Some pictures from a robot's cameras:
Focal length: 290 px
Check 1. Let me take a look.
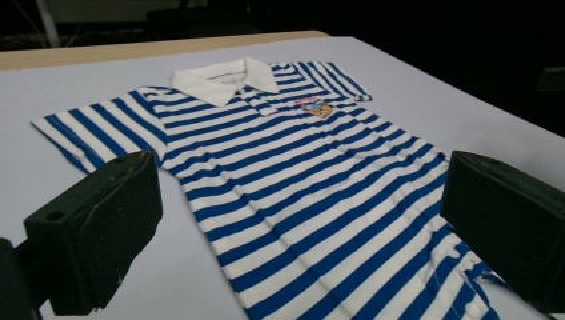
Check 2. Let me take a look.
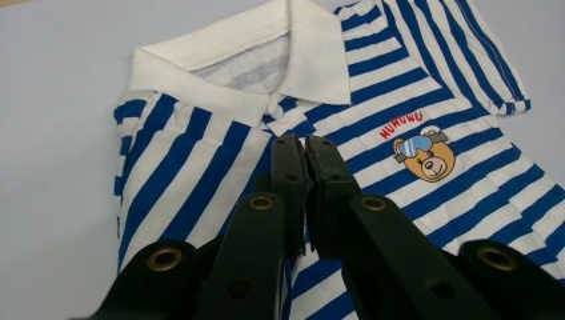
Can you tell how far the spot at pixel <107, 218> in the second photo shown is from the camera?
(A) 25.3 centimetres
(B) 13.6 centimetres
(B)

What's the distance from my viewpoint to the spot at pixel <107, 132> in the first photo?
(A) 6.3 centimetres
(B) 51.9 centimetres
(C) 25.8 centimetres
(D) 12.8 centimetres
(C)

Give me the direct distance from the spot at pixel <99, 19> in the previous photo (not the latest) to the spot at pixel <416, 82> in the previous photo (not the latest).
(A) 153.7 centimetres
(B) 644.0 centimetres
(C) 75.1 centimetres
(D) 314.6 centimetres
(A)

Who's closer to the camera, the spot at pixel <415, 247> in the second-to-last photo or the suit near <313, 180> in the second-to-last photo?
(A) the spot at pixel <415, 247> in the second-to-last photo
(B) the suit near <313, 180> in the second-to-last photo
(A)

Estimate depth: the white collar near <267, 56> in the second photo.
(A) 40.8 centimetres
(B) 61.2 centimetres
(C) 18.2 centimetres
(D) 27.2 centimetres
(C)

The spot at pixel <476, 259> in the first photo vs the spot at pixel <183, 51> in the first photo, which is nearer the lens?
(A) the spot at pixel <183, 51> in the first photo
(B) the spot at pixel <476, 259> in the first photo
(B)

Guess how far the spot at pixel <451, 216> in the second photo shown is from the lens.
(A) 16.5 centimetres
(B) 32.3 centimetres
(A)

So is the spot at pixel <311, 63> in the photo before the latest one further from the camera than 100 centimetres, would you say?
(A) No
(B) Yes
(A)

